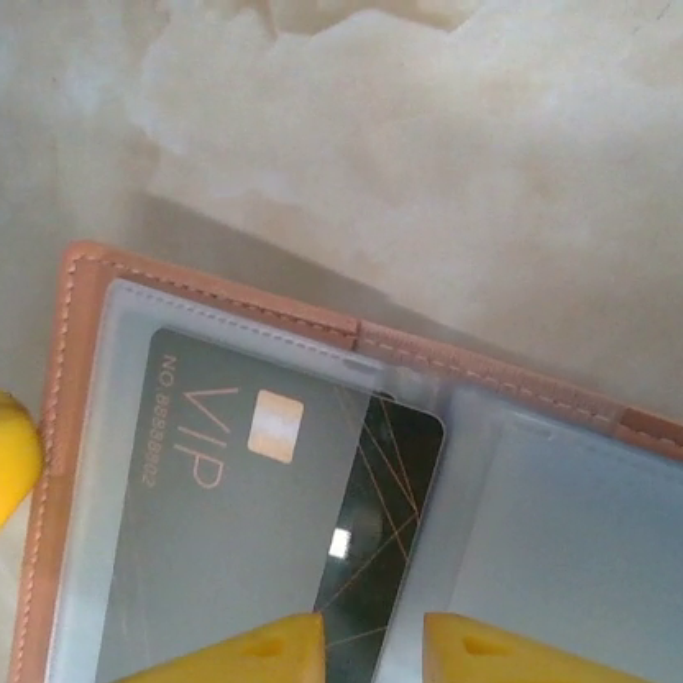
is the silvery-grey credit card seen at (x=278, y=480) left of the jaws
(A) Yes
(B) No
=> A
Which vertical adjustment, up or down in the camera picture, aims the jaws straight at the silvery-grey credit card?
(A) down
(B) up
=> B
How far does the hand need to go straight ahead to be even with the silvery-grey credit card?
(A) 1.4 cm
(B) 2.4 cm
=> B
